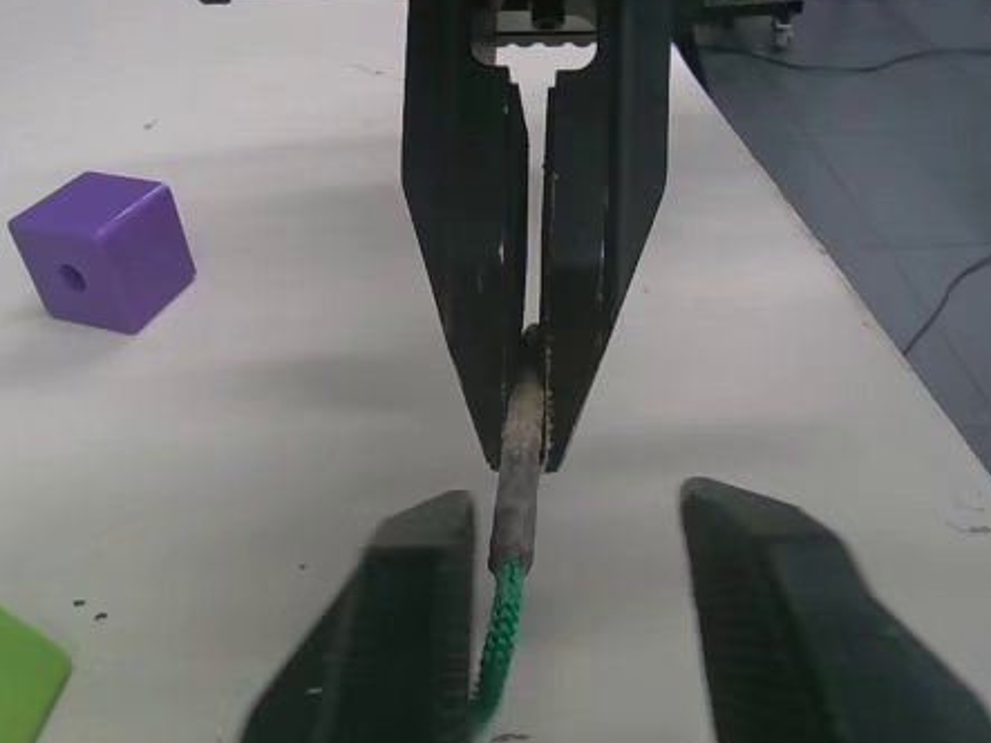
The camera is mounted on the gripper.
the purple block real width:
3.9 cm
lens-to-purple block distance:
21.0 cm
